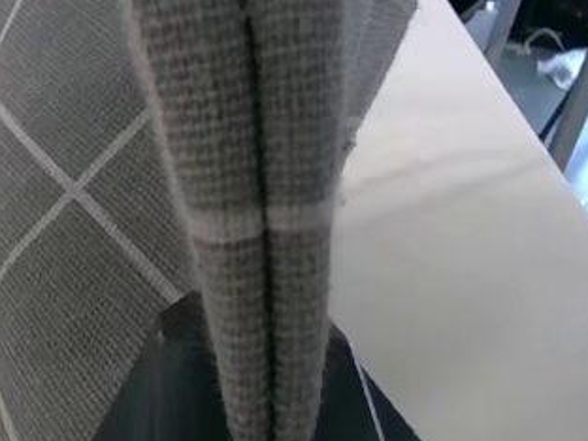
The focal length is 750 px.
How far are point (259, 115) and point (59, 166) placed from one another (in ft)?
0.213

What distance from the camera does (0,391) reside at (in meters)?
0.111

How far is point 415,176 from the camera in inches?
12.21

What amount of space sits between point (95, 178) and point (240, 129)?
5.7 cm

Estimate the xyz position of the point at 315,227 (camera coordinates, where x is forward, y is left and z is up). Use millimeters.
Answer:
(62, -2, -1)

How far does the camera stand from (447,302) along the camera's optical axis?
0.775 feet

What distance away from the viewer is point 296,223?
6.2 cm

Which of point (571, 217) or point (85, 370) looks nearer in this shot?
point (85, 370)

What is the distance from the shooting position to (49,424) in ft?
0.329

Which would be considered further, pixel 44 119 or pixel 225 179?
pixel 44 119

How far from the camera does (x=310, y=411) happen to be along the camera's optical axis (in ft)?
0.205

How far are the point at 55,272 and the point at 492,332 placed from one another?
151mm

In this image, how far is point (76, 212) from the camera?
112 millimetres

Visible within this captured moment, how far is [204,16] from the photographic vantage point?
0.195 feet

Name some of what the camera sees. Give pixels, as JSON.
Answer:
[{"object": "folded plaid fabric", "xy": [142, 155]}]

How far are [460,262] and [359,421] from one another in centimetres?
20.1

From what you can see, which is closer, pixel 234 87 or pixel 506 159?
pixel 234 87

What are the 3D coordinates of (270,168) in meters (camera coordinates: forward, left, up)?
(0.062, 0.002, 0.004)
